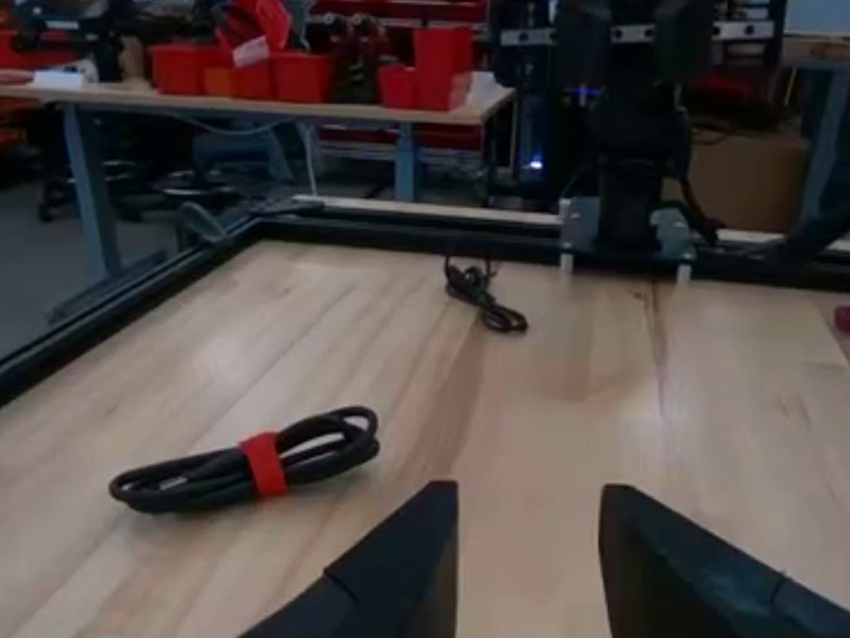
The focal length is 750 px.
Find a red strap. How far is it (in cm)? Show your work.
Location: (262, 449)
Edges: (256, 434), (270, 495)
Span in the image = √((270 - 256)² + (495 - 434)²) = 63 px
Real span ≈ 3.0 cm
Depth = focal length × real span / span in the image = 750 × 3.0 / 63 = 35.7 cm
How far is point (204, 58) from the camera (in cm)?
219.1
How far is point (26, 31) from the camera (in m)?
2.484
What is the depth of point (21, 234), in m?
3.652
